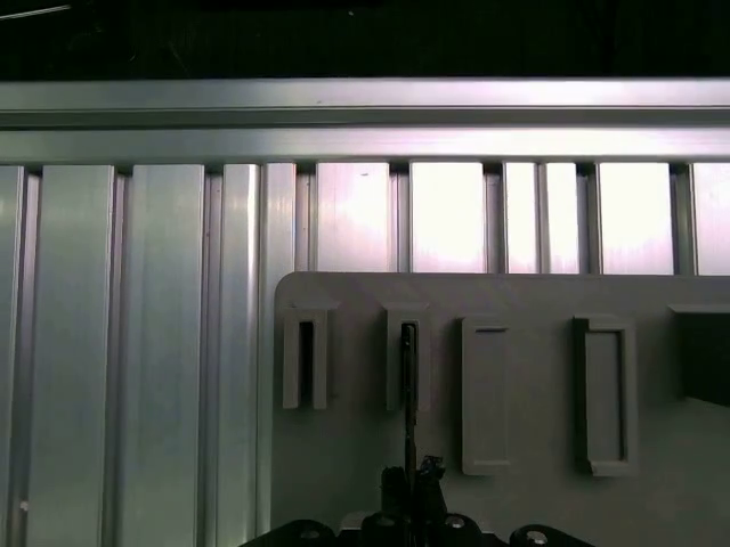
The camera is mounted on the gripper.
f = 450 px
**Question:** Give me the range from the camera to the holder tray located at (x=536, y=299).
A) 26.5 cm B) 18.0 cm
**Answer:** B) 18.0 cm

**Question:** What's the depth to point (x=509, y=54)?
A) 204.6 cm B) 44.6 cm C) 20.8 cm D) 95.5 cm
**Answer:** D) 95.5 cm

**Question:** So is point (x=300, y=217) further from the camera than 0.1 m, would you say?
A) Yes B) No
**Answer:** A) Yes

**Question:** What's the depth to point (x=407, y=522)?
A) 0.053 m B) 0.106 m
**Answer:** B) 0.106 m

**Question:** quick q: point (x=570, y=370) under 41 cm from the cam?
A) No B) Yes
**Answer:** B) Yes

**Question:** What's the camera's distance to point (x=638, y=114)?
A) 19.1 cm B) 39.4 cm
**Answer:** A) 19.1 cm

